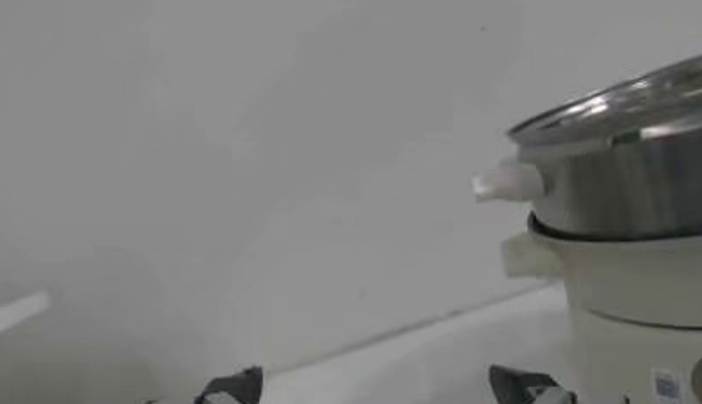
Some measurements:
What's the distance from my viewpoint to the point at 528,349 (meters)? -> 0.561 m
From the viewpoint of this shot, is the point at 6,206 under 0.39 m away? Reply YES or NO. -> NO
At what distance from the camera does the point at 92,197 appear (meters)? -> 0.712 m
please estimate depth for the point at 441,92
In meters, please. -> 0.688 m
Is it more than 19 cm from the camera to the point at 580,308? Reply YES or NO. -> YES
